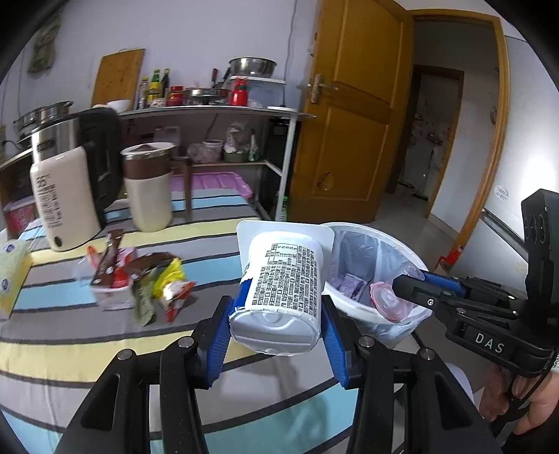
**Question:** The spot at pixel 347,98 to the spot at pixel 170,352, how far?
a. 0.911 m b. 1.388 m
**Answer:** b

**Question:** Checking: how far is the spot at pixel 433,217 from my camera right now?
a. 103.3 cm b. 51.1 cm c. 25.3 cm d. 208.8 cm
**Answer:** d

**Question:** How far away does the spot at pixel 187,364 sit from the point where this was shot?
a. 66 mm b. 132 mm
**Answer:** a

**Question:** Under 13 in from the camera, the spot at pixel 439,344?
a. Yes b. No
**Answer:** b

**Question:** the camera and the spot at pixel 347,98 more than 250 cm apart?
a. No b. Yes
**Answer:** a

